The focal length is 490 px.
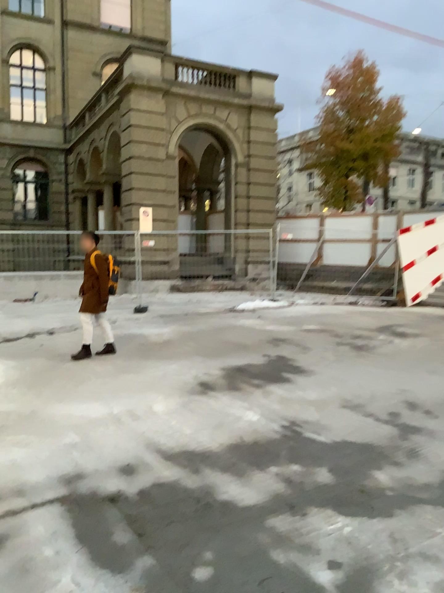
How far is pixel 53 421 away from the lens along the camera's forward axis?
4266 millimetres

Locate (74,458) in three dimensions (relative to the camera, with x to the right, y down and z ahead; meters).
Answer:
(-1.05, 1.20, 3.51)

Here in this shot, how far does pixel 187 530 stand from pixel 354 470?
1.27m

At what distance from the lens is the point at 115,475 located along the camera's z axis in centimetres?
325

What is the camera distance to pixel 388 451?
3547 millimetres

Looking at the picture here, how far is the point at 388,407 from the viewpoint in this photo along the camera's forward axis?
4.45 metres

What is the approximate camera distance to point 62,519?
2725mm

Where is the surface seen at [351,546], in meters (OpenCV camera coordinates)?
(0.64, 1.27, 2.43)

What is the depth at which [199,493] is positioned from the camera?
2.97 metres

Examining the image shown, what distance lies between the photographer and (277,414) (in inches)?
173

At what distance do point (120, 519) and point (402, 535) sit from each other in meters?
1.50

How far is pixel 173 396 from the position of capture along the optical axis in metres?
4.97

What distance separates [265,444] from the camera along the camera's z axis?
147 inches

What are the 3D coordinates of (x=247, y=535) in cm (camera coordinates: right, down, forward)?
(14, 126, 253)
